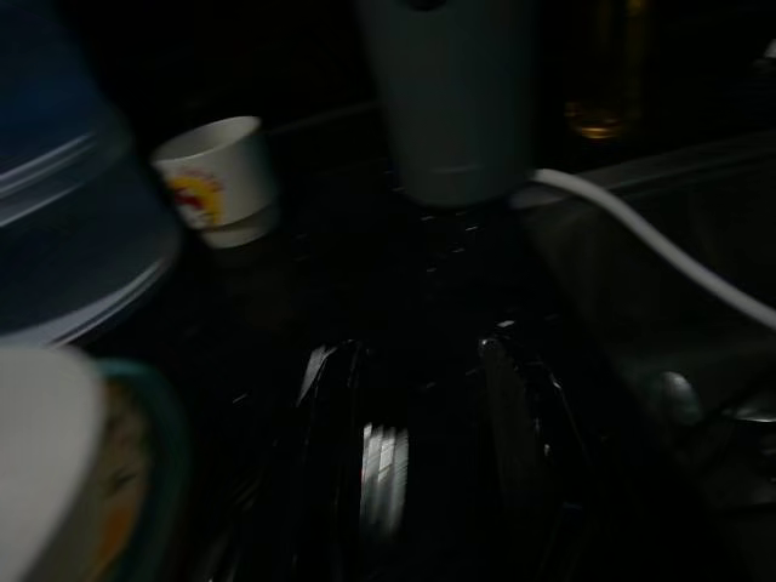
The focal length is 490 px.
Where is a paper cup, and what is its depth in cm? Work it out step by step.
Position in the image: (218, 182)
Edges: (202, 126), (234, 247)
Apparent size = sqrt((234 - 202)**2 + (247 - 126)**2) = 125 px
Actual size ~ 9.8 cm
Distance = focal length * actual size / apparent size = 490 * 9.8 / 125 = 38.4 cm
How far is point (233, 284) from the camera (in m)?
0.35
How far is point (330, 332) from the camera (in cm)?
28.7
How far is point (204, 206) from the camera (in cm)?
37.7
